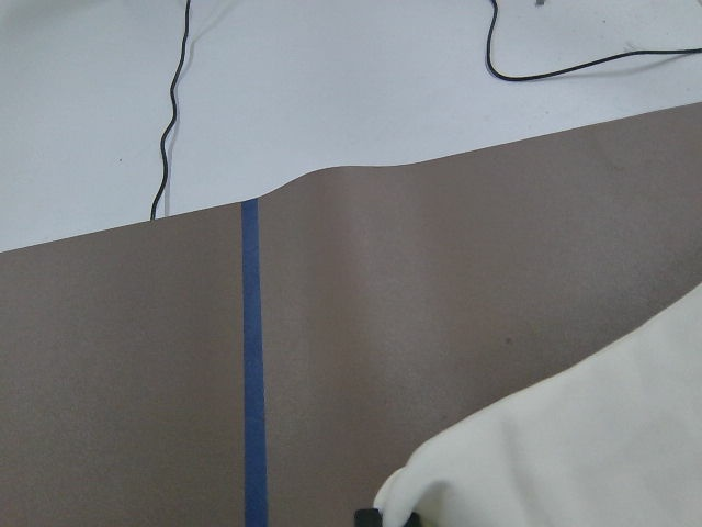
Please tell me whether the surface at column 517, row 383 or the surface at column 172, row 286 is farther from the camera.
The surface at column 172, row 286

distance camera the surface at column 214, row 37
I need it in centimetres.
Around 58.7 centimetres

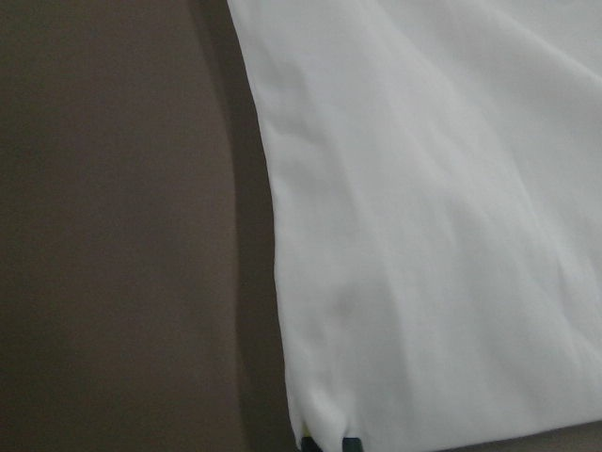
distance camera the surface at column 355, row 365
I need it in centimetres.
Around 16.6 centimetres

